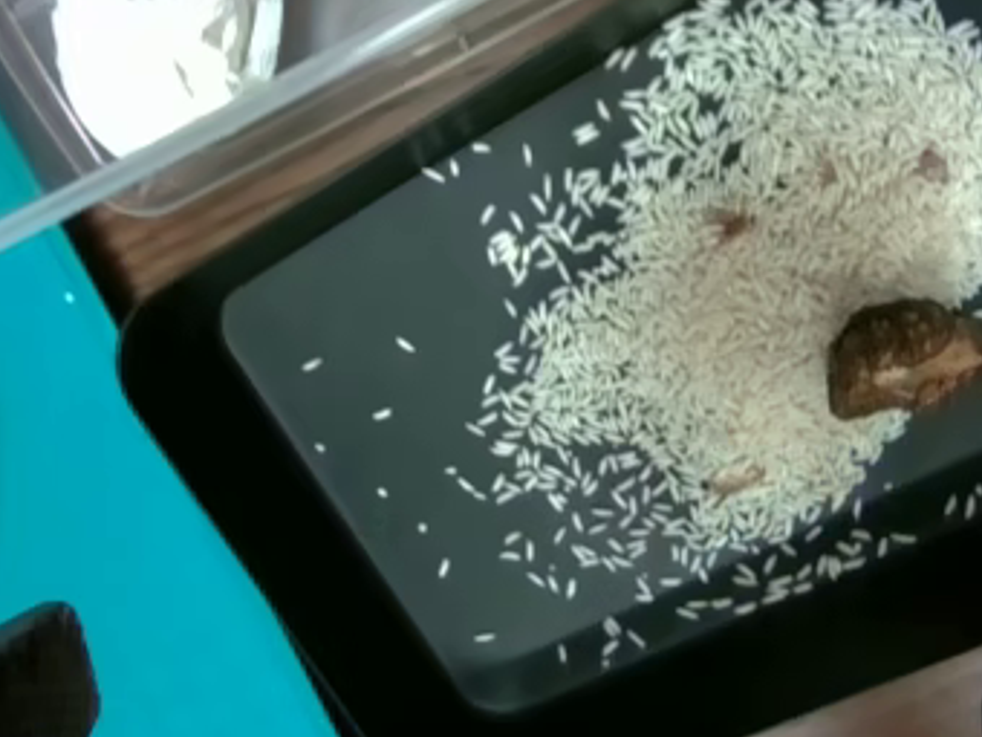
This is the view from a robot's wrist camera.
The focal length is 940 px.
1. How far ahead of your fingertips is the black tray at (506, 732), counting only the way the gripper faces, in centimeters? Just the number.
15.2
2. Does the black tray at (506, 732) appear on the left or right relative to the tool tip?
left
